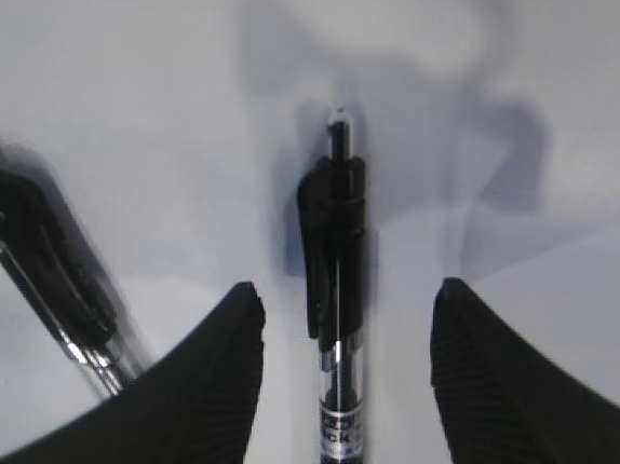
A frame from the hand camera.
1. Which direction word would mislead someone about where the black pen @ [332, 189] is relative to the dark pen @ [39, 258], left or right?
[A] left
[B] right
[A]
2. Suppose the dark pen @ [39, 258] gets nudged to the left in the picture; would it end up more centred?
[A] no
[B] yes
[A]
